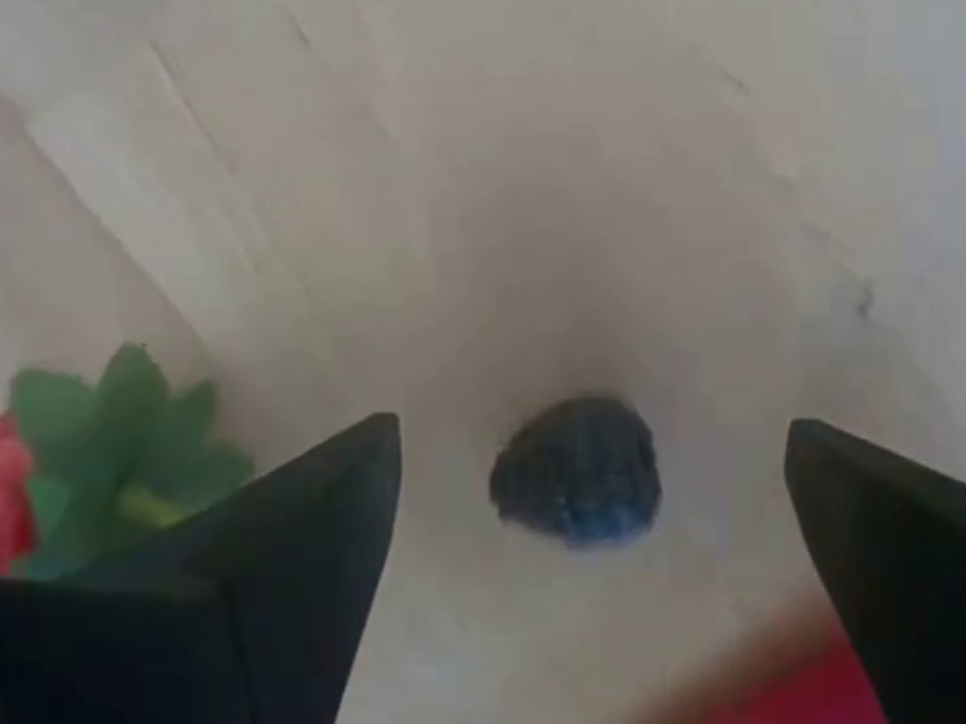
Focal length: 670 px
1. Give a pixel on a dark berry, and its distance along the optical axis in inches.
[577, 472], 4 in
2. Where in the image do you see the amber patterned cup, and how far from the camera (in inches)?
The camera can't see the amber patterned cup from here.
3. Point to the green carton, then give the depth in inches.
I'd need a view that shows the green carton, and this one doesn't.
